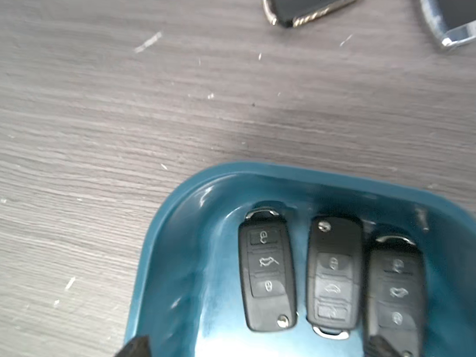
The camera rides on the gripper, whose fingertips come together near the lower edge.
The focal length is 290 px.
The gripper needs to line up with the teal storage box located at (176, 281); what side-to-side move does that take in millimeters? No need to be exact. Positive means right.
Answer: -52
What is the projected distance from the fingertips to the teal storage box located at (176, 281) along the approach direction in millimeters? No need to be exact.
Answer: 63
